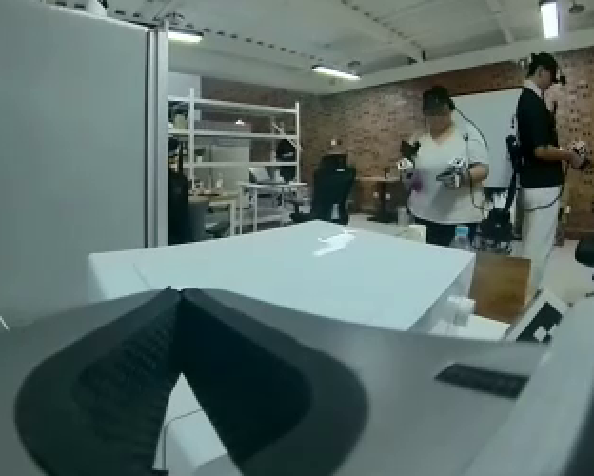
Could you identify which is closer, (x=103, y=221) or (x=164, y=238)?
(x=103, y=221)

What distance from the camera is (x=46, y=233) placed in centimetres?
56.1

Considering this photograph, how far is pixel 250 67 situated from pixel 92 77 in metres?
5.110

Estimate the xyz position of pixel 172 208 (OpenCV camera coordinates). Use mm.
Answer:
(-880, -183, 1953)

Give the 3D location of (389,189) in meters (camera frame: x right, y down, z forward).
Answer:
(2.077, -0.996, 6.737)

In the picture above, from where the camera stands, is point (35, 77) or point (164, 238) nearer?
point (35, 77)

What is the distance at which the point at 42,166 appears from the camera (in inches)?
19.93

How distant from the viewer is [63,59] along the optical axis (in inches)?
18.13

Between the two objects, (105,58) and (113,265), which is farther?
(105,58)

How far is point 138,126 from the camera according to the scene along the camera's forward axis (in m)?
0.699

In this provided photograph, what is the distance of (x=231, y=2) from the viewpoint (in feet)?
10.005

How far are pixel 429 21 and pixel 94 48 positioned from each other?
17.877 feet

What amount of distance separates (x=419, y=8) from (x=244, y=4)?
269.6cm

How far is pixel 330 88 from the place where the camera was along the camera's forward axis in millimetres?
6126

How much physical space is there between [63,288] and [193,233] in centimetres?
147.6

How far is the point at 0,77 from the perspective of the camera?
0.345 m

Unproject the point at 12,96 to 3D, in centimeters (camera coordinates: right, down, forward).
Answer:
(-64.7, -29.6, 38.6)

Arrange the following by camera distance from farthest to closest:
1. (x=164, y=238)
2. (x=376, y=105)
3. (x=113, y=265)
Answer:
(x=376, y=105) → (x=164, y=238) → (x=113, y=265)

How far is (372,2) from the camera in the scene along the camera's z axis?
3.449 m

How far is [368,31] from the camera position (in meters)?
4.027

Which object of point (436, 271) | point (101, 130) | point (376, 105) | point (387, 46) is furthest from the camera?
point (376, 105)

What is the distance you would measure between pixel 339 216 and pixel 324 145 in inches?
110.81

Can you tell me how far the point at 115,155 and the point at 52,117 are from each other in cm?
21.1
